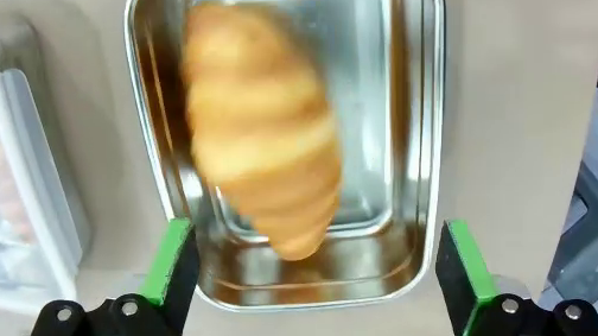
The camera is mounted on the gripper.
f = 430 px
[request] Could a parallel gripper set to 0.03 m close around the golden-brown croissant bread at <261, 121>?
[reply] Nope.
